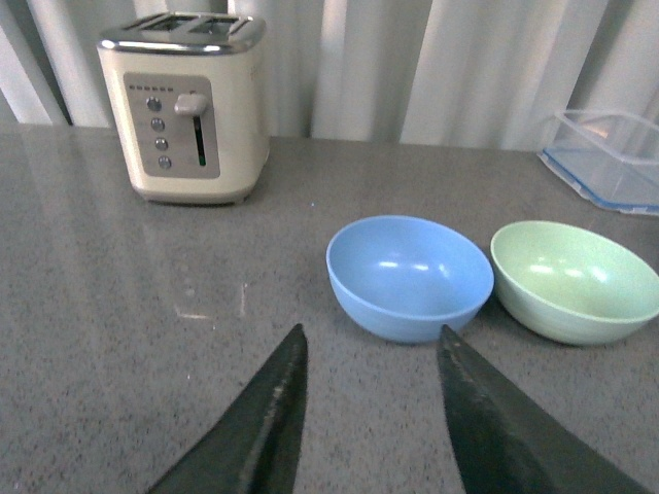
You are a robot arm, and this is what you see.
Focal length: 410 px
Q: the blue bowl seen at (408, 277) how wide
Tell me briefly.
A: About 12.8 cm across.
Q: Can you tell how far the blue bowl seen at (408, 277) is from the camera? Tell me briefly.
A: The blue bowl seen at (408, 277) sits about 38.3 cm away.
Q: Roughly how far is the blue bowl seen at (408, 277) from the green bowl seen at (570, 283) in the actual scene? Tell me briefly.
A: They're about 15.6 cm apart.
